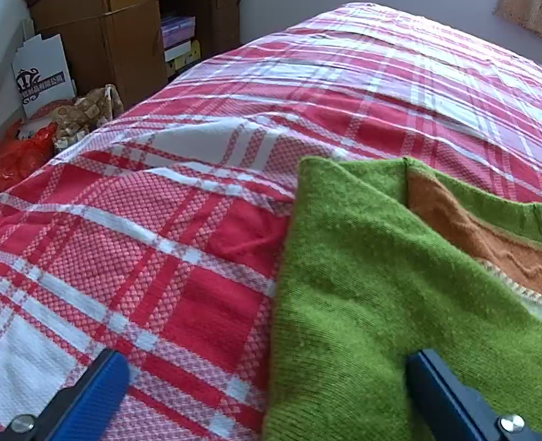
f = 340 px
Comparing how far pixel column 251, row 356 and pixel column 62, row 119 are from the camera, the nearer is pixel column 251, row 356.
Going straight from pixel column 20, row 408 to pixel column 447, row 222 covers 0.20 m.
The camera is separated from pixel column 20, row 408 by 0.08 m.
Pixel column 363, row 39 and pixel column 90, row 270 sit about 0.50 m from each other.
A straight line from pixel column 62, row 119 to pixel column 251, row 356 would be 1.36 m long.
